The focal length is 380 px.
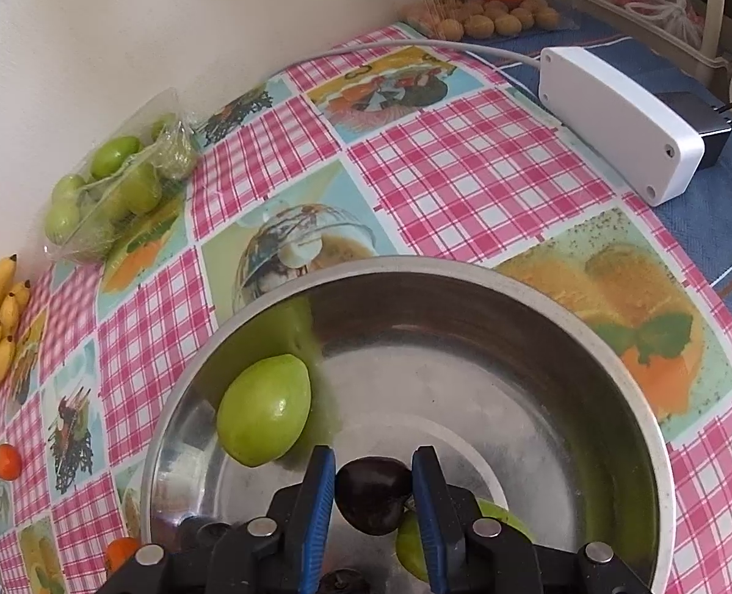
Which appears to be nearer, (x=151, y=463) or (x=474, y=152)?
(x=151, y=463)

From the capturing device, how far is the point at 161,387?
21.2 centimetres

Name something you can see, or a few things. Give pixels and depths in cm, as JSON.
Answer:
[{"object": "dark fruit", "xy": [372, 493], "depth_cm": 10.9}]

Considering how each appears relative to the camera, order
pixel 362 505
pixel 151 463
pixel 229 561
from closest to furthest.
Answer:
pixel 229 561, pixel 362 505, pixel 151 463

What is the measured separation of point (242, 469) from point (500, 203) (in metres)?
0.196

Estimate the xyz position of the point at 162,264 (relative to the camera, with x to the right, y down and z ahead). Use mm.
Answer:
(-155, -30, 258)

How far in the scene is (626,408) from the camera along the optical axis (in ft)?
0.337

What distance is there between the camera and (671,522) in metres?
0.077

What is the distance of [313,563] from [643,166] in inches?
9.06

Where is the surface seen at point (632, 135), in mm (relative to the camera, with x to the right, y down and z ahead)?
(142, -96, 154)

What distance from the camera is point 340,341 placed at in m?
0.176

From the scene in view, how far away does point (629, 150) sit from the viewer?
161 mm

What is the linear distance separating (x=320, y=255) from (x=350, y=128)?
10.9 centimetres

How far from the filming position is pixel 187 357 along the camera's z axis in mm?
214

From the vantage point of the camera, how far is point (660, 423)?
11.8 centimetres

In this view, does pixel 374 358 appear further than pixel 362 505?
Yes

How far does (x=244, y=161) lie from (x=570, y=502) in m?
0.310

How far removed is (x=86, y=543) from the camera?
18.0cm
